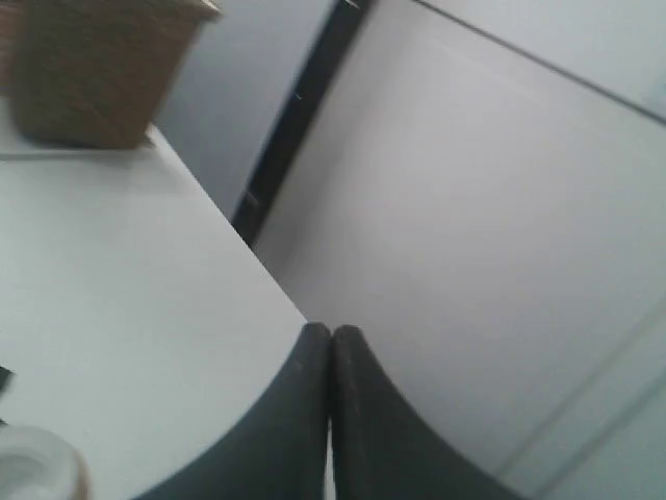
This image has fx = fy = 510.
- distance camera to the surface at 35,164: 0.656 m
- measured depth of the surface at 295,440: 0.072 m
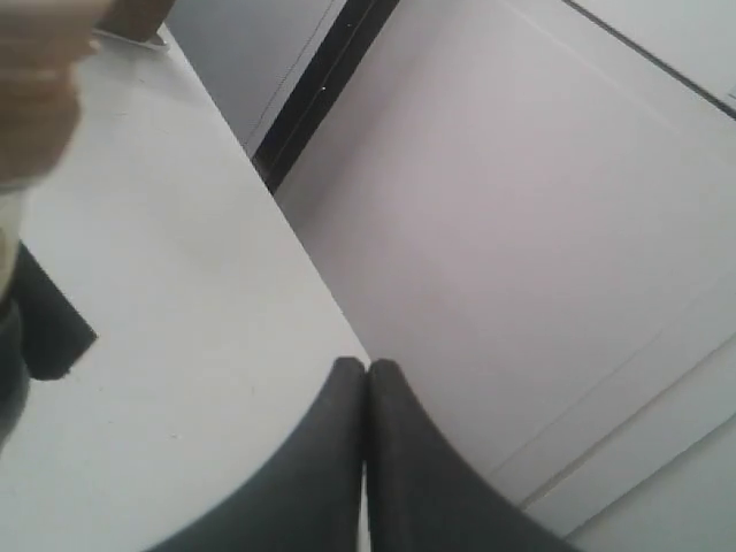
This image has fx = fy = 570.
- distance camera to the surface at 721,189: 0.676 m
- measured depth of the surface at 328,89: 1.091 m
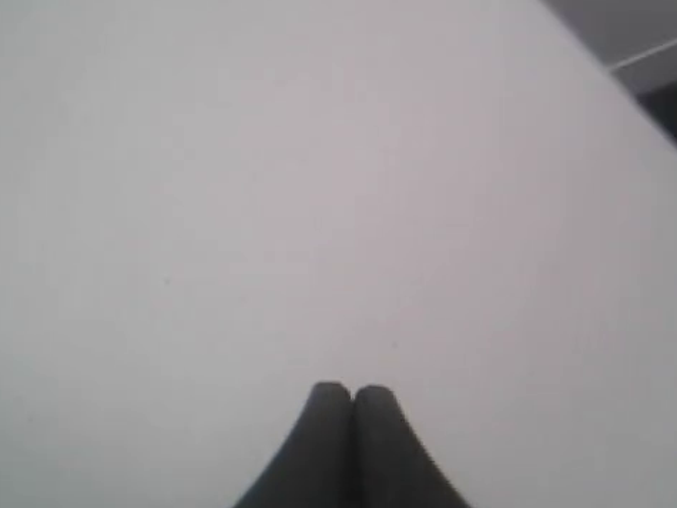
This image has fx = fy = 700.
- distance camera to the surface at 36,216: 0.235 m
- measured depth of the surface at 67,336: 0.234 m
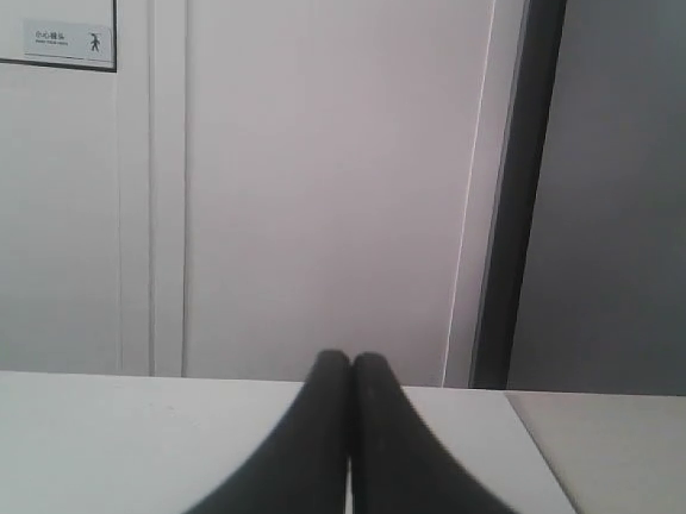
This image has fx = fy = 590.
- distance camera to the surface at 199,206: 1.081 m
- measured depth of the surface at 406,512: 0.067 m
